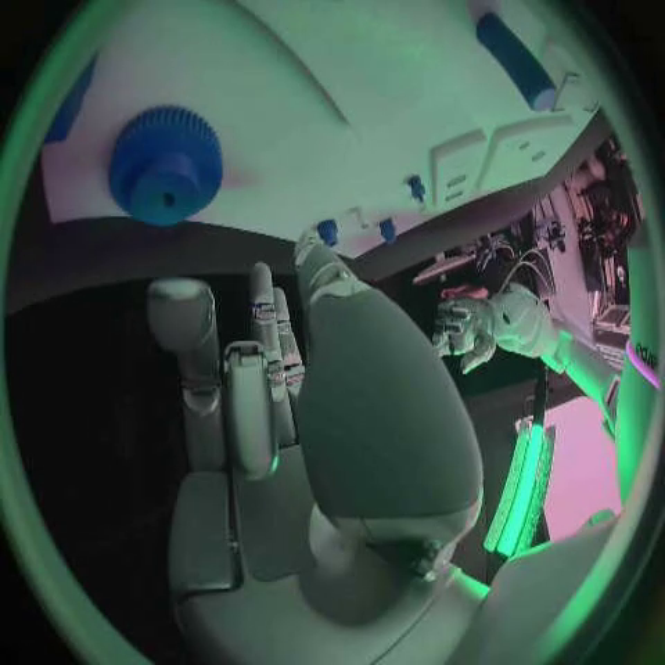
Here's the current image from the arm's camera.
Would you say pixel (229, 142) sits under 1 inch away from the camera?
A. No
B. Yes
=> A.
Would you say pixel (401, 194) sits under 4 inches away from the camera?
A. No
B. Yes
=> A.
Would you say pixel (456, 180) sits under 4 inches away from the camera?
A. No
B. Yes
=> A.
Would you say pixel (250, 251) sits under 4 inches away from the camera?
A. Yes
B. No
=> B.
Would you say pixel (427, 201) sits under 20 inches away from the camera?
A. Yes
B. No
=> A.
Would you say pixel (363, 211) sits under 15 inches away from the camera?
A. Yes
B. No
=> A.
